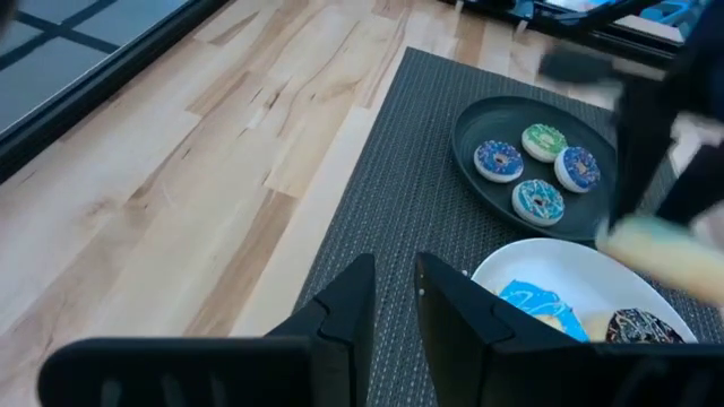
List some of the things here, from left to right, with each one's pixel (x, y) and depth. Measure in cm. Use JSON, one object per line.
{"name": "dark gray placemat", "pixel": [405, 195], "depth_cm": 35.2}
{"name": "blue frosted pastry", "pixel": [499, 162], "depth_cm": 37.1}
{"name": "black plate", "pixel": [505, 118], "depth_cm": 42.6}
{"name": "blue frosted pastry", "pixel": [536, 201], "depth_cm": 34.7}
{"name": "blue frosted pastry", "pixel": [546, 306], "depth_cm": 26.6}
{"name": "green donut", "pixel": [548, 138], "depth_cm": 39.9}
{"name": "blue frosted pastry", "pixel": [576, 169], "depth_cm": 37.5}
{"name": "white plate", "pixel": [588, 280], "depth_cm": 31.3}

